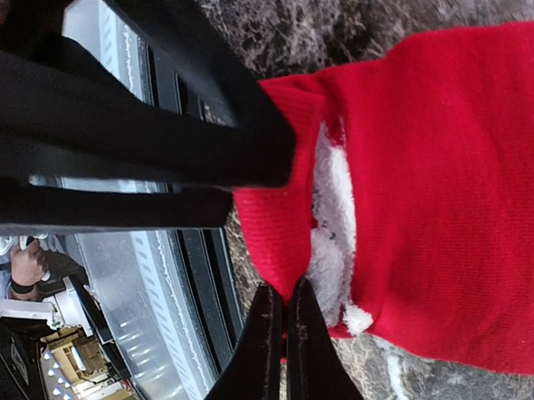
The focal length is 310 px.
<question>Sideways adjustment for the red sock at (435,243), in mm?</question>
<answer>About 33 millimetres right.</answer>
